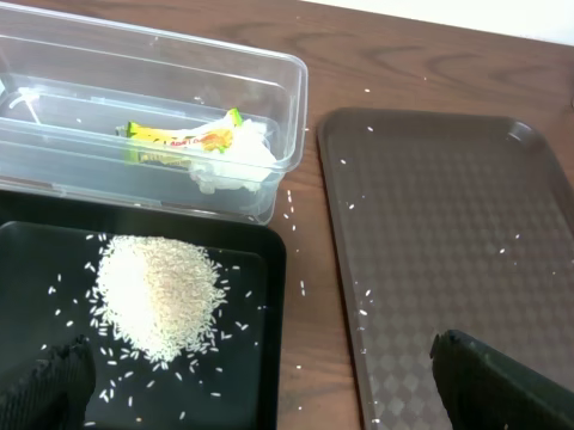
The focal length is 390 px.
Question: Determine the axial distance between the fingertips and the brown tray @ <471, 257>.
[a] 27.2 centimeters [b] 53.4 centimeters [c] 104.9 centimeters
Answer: a

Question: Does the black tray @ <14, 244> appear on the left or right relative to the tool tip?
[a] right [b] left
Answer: b

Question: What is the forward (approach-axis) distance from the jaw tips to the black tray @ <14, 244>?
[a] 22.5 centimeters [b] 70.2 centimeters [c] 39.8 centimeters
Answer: a

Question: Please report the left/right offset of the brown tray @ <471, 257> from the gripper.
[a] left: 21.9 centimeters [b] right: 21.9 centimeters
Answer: b

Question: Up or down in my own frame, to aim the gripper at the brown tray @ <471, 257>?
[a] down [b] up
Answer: a

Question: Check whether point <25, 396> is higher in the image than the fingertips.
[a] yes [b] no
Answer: b

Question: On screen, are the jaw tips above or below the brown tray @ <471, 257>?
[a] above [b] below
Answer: b

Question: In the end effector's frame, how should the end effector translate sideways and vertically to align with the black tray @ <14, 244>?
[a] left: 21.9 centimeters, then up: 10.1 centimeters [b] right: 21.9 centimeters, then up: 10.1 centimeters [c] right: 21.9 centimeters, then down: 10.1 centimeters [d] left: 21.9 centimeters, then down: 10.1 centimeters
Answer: d

